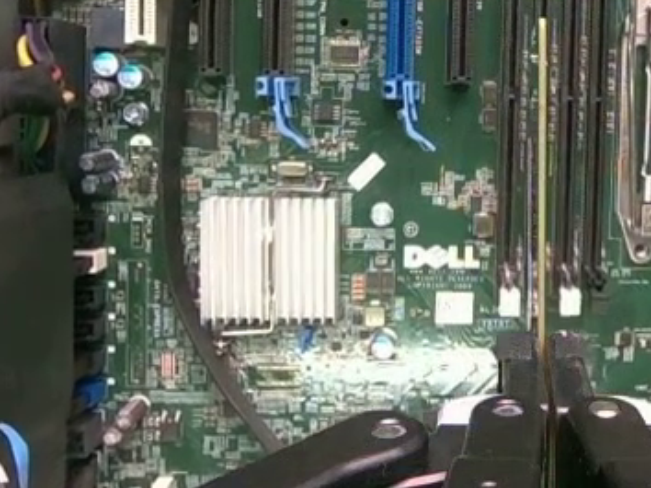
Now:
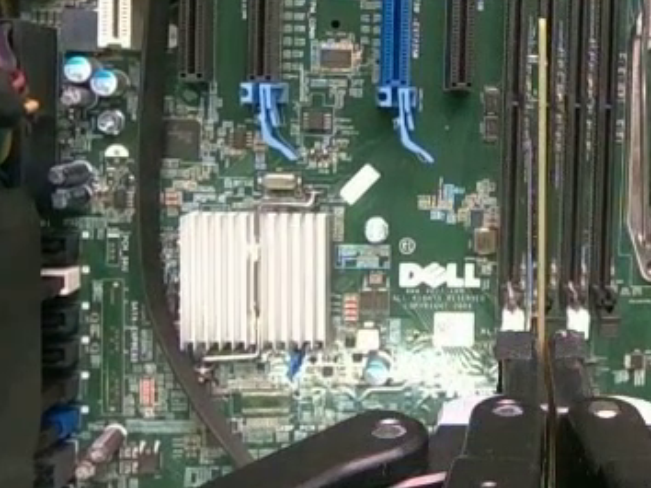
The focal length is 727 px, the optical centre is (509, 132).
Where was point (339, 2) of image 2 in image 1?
[347, 2]
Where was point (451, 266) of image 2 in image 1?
[452, 248]
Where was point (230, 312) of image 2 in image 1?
[246, 290]
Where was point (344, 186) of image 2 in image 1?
[352, 174]
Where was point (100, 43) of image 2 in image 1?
[126, 40]
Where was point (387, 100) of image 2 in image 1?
[392, 93]
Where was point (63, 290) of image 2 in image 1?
[91, 269]
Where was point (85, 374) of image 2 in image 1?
[111, 348]
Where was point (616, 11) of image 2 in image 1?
[607, 10]
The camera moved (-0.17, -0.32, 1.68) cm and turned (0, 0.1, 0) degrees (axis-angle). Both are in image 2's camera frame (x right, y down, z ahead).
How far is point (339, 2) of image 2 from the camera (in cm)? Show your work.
Match in image 1: (347, 2)
Lens distortion: small
With the camera's turn undone = (347, 2) rotated by (0, -0.1, 0) degrees = (346, 2)
Disparity in x = 346 - 339 = 7 px, too small to triangulate
Depth by eye ≈ 23.1 cm
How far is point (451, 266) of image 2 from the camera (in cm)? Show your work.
Match in image 1: (452, 248)
Lens distortion: small
With the camera's turn undone = (452, 248) rotated by (0, -0.1, 0) degrees = (451, 248)
Disparity in y = 248 - 266 = -18 px
Pixels from centre = 248 - 132 = 116 px
Depth = (focal length * move down - pixels from centre * move ahead) / disparity = (727 * (-0.32) - 116 * 1.68) / (-18) = (-232.64 - 194.88) / (-18) = -427.52 / (-18) = 23.8 cm
